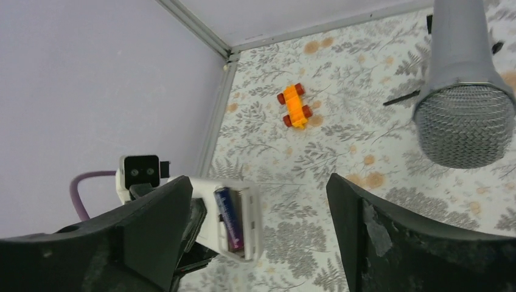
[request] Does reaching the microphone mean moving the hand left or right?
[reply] right
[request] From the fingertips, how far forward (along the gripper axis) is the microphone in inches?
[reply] 0.7
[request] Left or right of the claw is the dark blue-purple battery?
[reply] left
